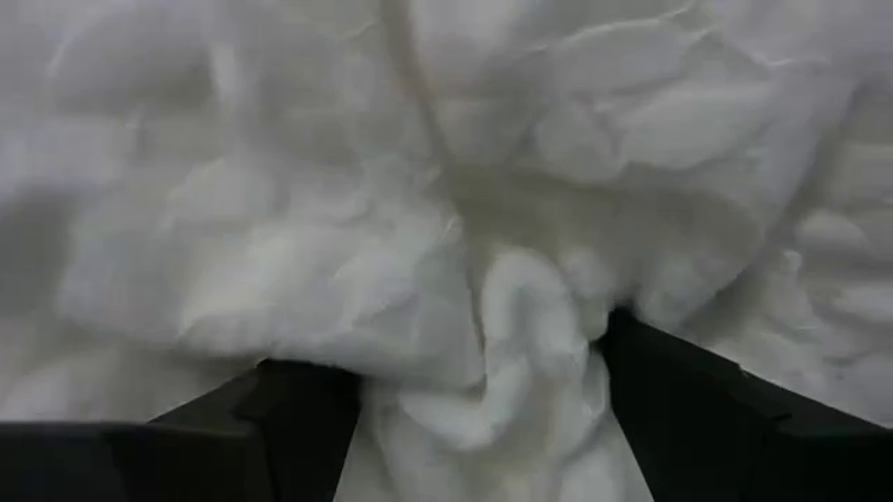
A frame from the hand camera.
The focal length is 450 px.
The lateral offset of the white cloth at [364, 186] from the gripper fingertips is 1.0 in left.
